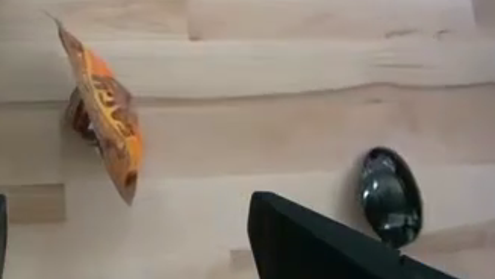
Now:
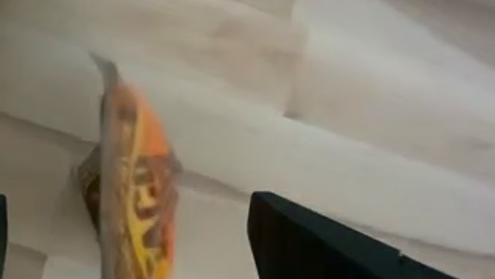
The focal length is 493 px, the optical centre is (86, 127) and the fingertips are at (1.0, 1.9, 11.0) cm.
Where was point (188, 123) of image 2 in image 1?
[129, 68]
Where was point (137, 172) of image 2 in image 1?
[94, 82]
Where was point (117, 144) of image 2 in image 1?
[77, 65]
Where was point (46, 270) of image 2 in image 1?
[67, 194]
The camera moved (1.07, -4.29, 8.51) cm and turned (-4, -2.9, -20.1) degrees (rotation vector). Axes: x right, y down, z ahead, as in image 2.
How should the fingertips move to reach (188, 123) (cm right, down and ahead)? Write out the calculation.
Same point in image 1: (129, 68)
Lens distortion: small
Corrected for the turn = (129, 68) rotated by (4, 2.9, 20.1) degrees = (178, 56)
Disparity in y = 56 - 123 = -67 px
Pixels from centre = 56 - 127 = -71 px
Depth = (focal length * move down - pixels from centre * move ahead) / disparity = (493 * (-4.29) - (-71) * 8.51) / (-67) = (-2114.97 - (-604.21)) / (-67) = -1510.76 / (-67) = 22.5 cm
Right of the camera = (x - centre x) * depth / focal length = (188 - 86) * 22.5 / 493 = 4.7 cm
Down from the camera = (y - centre y) * depth / focal length = (123 - 127) * 22.5 / 493 = -0.2 cm
Offset = (right, down, depth) - fingertips = (4.7, -0.2, 22.5) - (1.0, 1.9, 11.0) = (3.7, -2.1, 11.5) cm
Would the fingertips close on that exact spot? no
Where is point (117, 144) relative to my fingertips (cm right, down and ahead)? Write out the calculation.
Same point in image 1: (77, 65)
Lens distortion: small
Corrected for the turn = (77, 65) rotated by (4, 2.9, 20.1) degrees = (130, 35)
Disparity in y = 35 - 144 = -109 px
Pixels from centre = 35 - 127 = -92 px
Depth = (focal length * move down - pixels from centre * move ahead) / disparity = (493 * (-4.29) - (-92) * 8.51) / (-109) = (-2114.97 - (-782.92)) / (-109) = -1332.05 / (-109) = 12.2 cm
Right of the camera = (x - centre x) * depth / focal length = (117 - 86) * 12.2 / 493 = 0.8 cm
Down from the camera = (y - centre y) * depth / focal length = (144 - 127) * 12.2 / 493 = 0.4 cm
Offset = (right, down, depth) - fingertips = (0.8, 0.4, 12.2) - (1.0, 1.9, 11.0) = (-0.2, -1.5, 1.2) cm
Would the fingertips close on that exact spot? no
